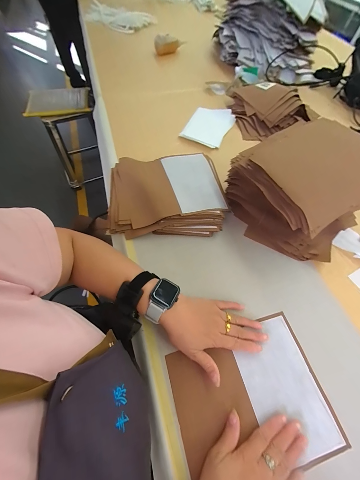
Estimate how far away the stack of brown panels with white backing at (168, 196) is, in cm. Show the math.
Edges: (108, 209), (227, 208)
Physical size ~ 27.7 cm
Size in pixels = sqrt((227 - 108)**2 + (209 - 208)**2) = 119 px
Focal length ~ 210 px
Depth = focal length * physical size / size in pixels = 210 * 27.7 / 119 = 48.9 cm
